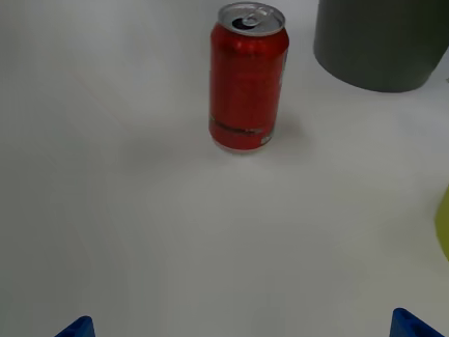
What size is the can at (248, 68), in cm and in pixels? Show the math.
Real span ≈ 13.0 cm
Edges: (247, 151), (250, 2)
Apparent span = sqrt((250 - 247)^2 + (151 - 2)^2) = 149 px
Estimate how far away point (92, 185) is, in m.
0.359
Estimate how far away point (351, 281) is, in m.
0.326
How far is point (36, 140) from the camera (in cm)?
38.6
